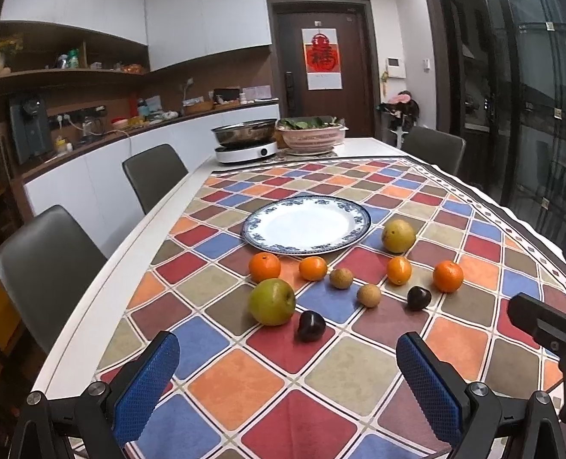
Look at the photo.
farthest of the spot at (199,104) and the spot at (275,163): the spot at (199,104)
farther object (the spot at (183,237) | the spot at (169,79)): the spot at (169,79)
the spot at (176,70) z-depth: 1.89 metres
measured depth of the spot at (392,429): 0.15 metres
